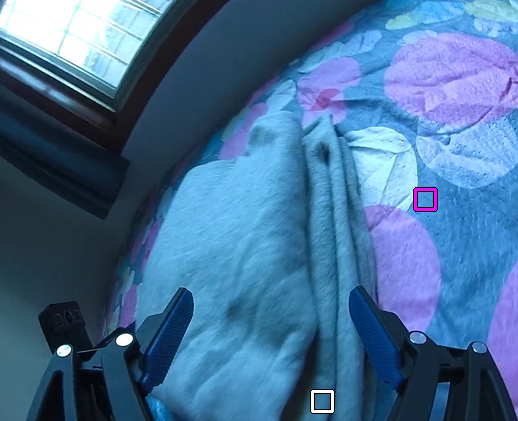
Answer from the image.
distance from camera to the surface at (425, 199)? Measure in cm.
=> 13.3
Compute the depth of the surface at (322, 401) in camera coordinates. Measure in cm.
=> 9.1
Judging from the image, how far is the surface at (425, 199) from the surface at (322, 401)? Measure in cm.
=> 14.0
